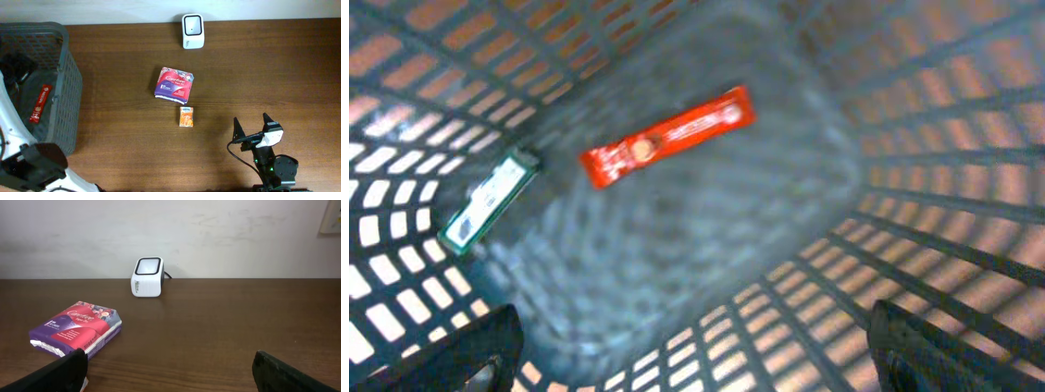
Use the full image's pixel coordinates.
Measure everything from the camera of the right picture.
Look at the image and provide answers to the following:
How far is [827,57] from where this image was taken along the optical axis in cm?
28.9

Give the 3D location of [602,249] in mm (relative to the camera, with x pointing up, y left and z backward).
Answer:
(-49, 88, -328)

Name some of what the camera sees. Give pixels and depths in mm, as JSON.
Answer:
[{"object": "red wrapped bar", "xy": [670, 135], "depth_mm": 311}]

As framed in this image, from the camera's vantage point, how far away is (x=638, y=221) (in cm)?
32.7

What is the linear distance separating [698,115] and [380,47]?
0.211 metres

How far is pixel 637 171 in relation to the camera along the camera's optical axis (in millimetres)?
323

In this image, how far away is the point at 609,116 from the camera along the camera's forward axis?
317mm

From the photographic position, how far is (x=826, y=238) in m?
0.315

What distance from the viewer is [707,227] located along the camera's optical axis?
331 mm

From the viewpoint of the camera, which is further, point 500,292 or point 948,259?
point 500,292

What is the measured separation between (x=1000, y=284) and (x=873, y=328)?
13.9 centimetres

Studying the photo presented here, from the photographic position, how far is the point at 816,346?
218 millimetres

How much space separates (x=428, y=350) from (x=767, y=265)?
28.9 cm

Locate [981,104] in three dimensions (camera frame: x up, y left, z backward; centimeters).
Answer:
(5.1, -15.7, -19.4)

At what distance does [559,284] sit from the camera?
1.077ft

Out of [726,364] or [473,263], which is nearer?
[726,364]

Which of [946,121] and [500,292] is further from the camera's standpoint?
[500,292]
